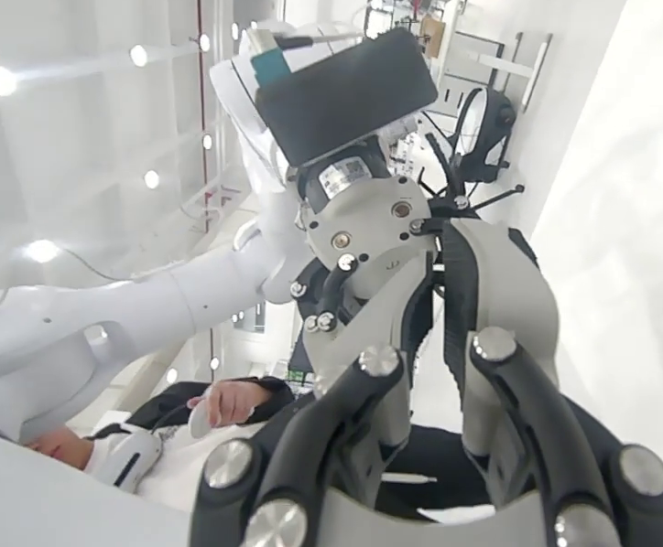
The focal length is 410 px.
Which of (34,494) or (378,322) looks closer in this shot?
(378,322)

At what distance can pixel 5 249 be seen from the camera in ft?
15.618

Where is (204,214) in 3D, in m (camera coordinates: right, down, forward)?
(-1.845, -0.955, 7.004)

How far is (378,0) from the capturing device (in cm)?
584.9

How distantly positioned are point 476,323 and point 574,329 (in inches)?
15.09

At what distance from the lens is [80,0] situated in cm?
465.5

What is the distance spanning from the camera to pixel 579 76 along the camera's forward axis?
6.057 feet

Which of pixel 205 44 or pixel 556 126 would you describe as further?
pixel 205 44

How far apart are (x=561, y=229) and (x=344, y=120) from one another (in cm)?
42.3

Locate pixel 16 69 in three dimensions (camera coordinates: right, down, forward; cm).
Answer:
(-268.4, -185.5, 436.3)

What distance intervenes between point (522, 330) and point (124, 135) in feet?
20.240

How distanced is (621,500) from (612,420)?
1.119ft

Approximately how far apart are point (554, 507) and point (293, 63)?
173mm

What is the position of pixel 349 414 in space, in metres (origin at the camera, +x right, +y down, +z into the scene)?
(0.004, 0.026, 0.079)

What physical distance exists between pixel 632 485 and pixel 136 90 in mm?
6313

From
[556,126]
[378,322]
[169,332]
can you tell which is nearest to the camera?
[378,322]

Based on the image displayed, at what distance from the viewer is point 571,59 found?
1.979 metres

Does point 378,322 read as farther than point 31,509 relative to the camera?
No

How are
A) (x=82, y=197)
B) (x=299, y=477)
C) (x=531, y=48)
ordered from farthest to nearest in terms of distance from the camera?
(x=82, y=197) → (x=531, y=48) → (x=299, y=477)

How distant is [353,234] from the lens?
0.237m

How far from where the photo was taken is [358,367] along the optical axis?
0.283 feet

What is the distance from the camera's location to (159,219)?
6.389 metres

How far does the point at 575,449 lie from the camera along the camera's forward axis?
0.201 ft
